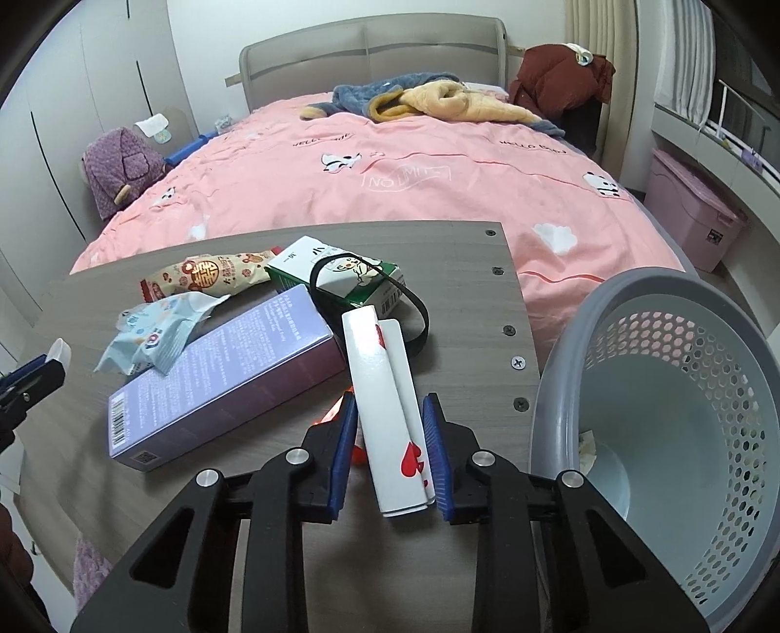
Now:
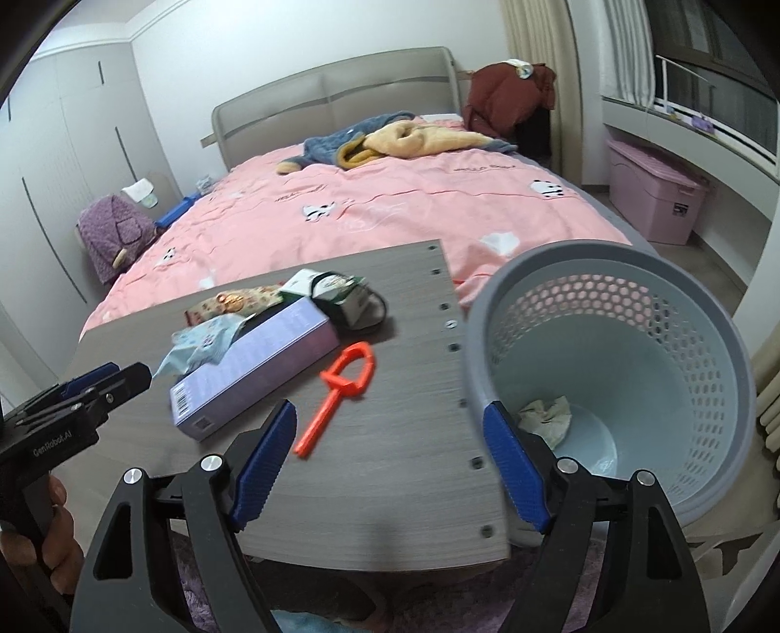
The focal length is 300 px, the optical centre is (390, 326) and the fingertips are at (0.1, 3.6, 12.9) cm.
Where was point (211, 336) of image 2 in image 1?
[159, 332]
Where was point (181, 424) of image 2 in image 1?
[117, 457]
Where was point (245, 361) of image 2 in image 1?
[199, 384]
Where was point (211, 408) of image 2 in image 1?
[153, 443]
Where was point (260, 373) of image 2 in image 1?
[220, 405]
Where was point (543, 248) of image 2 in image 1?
[640, 274]
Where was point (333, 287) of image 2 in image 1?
[348, 275]
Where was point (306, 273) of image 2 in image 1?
[310, 244]
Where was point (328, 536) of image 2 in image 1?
out of view
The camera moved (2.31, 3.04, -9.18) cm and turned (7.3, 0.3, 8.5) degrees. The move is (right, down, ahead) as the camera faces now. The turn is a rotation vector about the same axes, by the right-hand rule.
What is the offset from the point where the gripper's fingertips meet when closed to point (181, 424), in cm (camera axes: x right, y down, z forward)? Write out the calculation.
In image 1: (117, 457)
Lens distortion: too large to triangulate
Estimated depth ≈ 18.0 cm
Right of the camera ≈ -16.0 cm
Down from the camera ≈ 7.6 cm
Offset = (right, down, depth) − fingertips = (-16.0, 7.6, 18.0) − (0.1, 3.6, 12.9) = (-16.1, 4.0, 5.1) cm
If I closed now, would that point be between the fingertips? no
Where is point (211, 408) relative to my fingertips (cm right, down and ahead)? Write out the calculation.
In image 1: (153, 443)
Lens distortion: too large to triangulate
Estimated depth ≈ 19.3 cm
Right of the camera ≈ -13.6 cm
Down from the camera ≈ 6.3 cm
Offset = (right, down, depth) − fingertips = (-13.6, 6.3, 19.3) − (0.1, 3.6, 12.9) = (-13.7, 2.7, 6.4) cm
If I closed now, would that point be between the fingertips? no
